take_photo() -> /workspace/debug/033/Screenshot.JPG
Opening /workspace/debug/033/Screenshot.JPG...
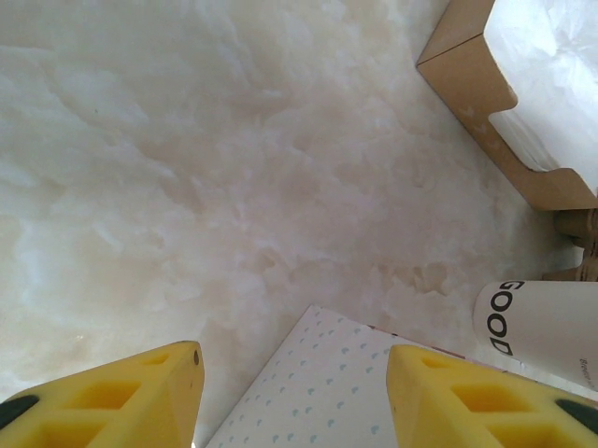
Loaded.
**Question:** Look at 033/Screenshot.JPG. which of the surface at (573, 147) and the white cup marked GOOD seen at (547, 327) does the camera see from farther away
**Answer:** the surface at (573, 147)

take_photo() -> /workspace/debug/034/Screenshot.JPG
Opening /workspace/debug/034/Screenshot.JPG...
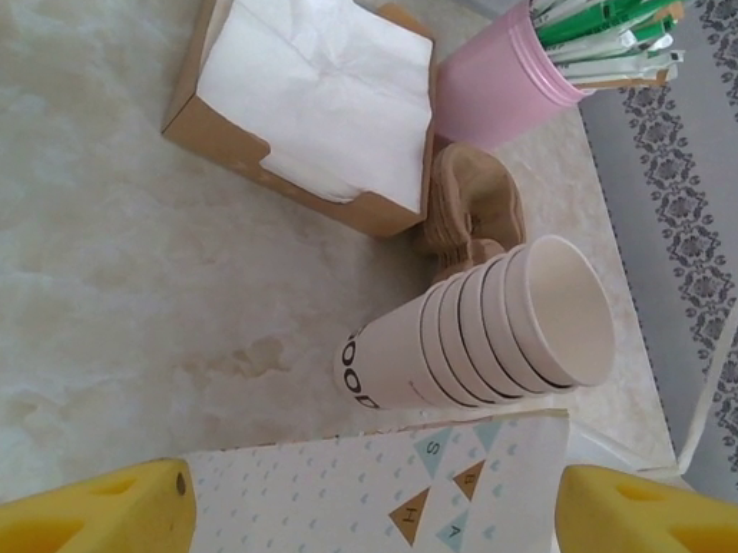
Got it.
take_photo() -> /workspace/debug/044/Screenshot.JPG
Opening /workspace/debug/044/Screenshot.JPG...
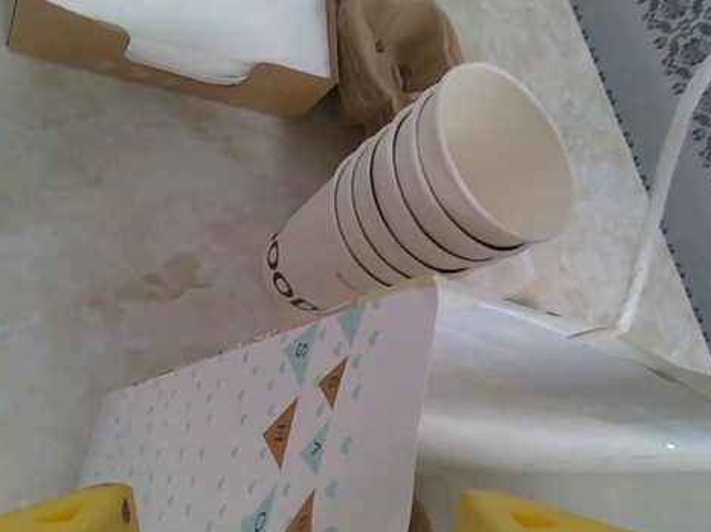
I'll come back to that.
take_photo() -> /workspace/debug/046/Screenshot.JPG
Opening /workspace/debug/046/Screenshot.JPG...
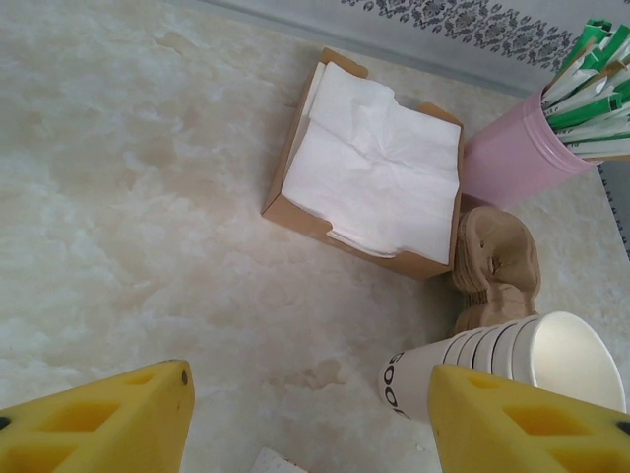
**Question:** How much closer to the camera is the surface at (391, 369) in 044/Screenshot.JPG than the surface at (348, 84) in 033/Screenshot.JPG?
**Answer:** 14.4 centimetres

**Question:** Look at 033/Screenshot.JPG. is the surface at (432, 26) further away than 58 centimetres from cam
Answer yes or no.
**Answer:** no

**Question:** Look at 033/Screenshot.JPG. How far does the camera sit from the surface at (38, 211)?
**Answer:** around 17.6 centimetres

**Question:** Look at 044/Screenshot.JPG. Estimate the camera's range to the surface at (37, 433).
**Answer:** around 30.2 centimetres

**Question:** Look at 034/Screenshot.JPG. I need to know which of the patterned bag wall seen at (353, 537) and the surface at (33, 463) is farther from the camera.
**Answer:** the surface at (33, 463)

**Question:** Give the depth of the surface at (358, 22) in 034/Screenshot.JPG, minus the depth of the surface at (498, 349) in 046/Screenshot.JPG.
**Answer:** 24.6 centimetres

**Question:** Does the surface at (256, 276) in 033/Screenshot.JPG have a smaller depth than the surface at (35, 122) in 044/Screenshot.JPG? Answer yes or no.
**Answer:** yes

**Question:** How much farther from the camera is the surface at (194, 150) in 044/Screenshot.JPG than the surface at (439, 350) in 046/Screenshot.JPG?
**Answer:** 8.3 centimetres

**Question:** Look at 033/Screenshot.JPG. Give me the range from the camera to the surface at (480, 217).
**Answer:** around 33.2 centimetres

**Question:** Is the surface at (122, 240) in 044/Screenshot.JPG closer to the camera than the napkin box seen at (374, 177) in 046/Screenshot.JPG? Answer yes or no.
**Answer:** yes

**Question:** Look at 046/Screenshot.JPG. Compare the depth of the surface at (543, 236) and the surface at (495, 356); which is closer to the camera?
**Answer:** the surface at (495, 356)

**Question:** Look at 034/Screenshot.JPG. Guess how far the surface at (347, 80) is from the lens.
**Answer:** around 46.8 centimetres

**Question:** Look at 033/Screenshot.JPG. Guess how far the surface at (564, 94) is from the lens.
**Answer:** around 32.0 centimetres

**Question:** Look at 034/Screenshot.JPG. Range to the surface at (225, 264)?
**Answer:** around 40.3 centimetres

